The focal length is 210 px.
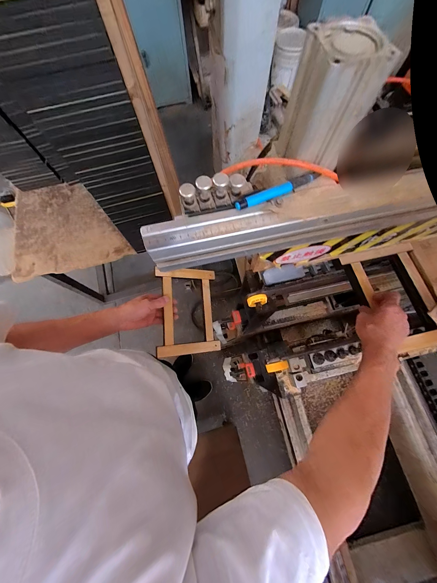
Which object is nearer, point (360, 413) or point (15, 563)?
point (15, 563)

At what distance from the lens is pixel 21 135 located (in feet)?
2.84

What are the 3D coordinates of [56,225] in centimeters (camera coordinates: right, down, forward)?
(-75.7, -30.7, 100.2)

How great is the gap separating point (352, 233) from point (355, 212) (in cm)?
7.4

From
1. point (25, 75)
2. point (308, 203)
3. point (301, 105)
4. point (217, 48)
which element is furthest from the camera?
point (217, 48)

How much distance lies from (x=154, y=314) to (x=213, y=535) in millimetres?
443

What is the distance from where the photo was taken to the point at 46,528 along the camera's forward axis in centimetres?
13.0

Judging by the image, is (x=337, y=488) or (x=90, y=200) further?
(x=90, y=200)

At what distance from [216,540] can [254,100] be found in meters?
0.94

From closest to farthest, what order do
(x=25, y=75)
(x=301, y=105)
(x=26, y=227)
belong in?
(x=301, y=105) < (x=25, y=75) < (x=26, y=227)

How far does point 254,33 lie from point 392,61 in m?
0.56

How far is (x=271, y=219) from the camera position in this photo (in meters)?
0.28

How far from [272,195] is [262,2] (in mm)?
565

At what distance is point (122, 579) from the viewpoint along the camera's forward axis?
0.446 ft

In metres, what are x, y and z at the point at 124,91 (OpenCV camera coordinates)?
(-0.176, -0.374, 0.400)

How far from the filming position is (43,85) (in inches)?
14.39

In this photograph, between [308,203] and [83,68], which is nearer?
[308,203]

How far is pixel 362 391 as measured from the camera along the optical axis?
12.86 inches

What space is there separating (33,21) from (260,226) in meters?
0.43

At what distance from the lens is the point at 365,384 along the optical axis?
1.093ft

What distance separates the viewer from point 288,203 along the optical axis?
0.917 ft

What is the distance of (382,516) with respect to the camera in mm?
1228

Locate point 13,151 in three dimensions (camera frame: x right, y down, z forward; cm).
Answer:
(-87.1, -59.7, 91.0)
